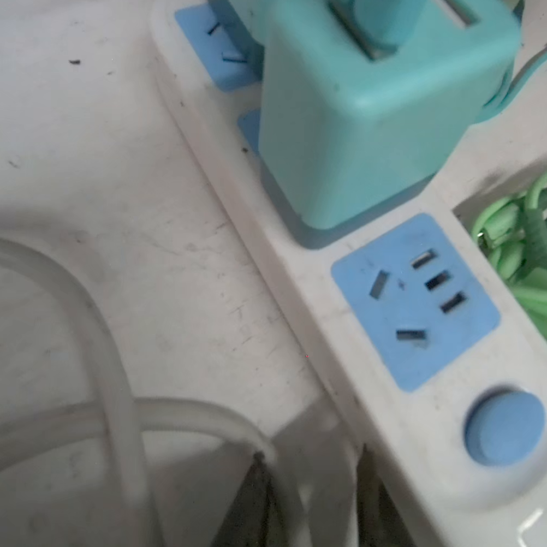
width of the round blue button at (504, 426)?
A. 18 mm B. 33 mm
A
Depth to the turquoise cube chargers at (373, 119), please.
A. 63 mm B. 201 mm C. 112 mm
A
